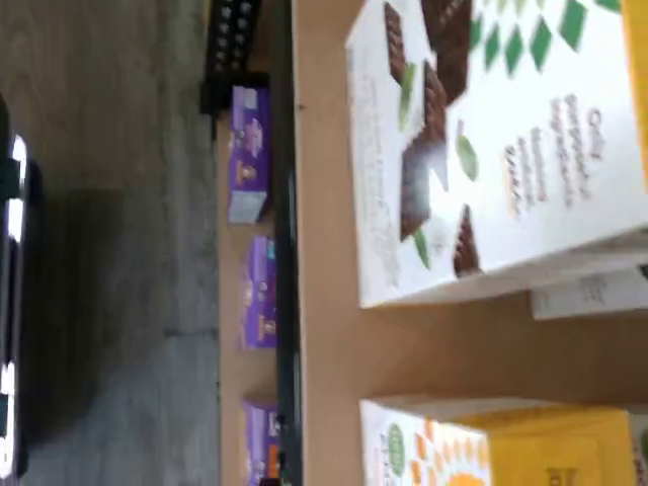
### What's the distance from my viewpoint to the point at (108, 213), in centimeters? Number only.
99.6

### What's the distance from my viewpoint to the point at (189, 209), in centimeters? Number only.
102.9

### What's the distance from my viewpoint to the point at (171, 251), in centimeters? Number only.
100.9

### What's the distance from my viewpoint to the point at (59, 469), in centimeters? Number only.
91.4

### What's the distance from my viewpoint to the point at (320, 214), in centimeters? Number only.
30.6

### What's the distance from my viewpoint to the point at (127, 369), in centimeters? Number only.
96.1

